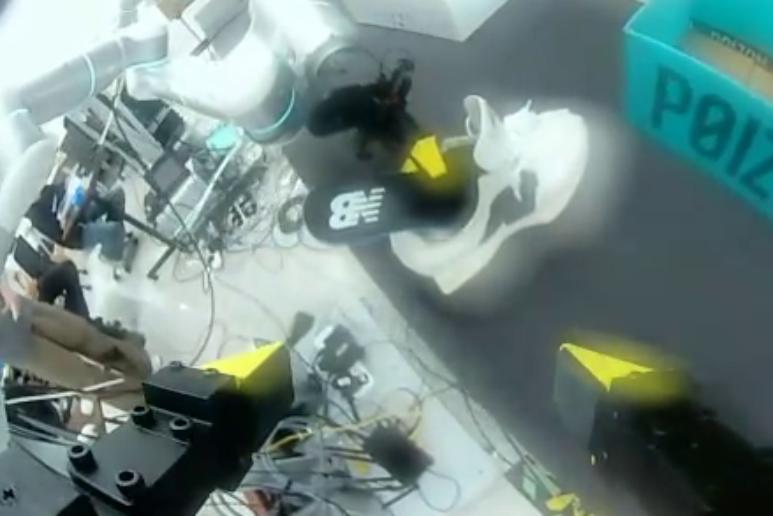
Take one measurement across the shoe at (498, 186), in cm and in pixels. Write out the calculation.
Actual size: about 24.7 cm
Edge pixels: (442, 291), (538, 113)
Size in the image = sqrt((538 - 442)^2 + (291 - 113)^2) = 202 px
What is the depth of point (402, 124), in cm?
38.2
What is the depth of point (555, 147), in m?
0.42
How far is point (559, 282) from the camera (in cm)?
40.2
